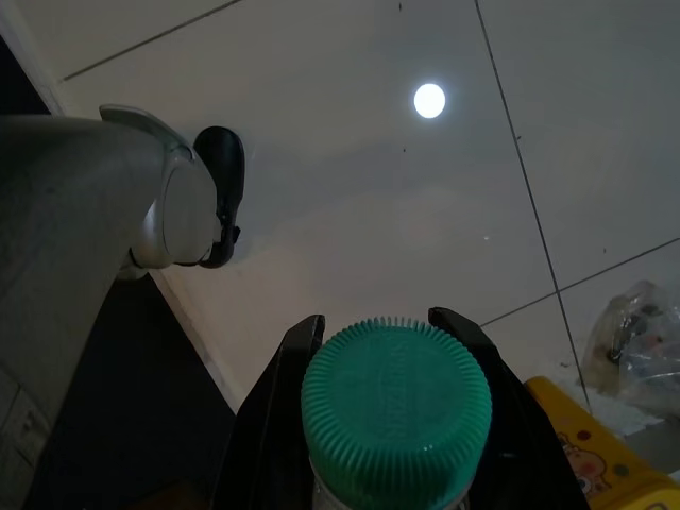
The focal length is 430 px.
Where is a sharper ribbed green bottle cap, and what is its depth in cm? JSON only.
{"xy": [397, 397], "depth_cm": 6.5}
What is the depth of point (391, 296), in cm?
66.1
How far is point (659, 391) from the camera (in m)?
0.695
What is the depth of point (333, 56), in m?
0.566
